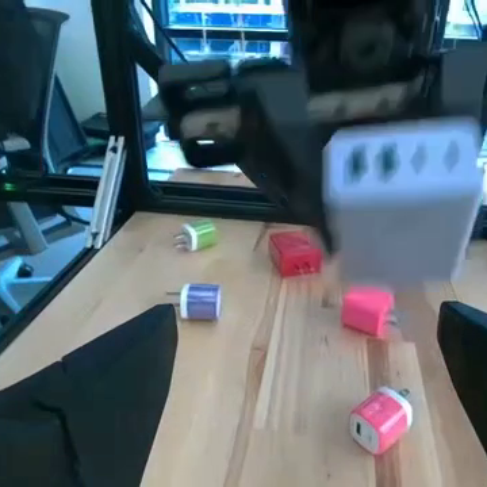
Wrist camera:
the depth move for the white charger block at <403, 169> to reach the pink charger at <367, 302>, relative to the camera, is farther
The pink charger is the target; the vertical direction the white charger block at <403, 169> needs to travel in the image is down.
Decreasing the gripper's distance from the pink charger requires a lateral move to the right.
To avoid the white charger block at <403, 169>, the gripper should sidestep left.
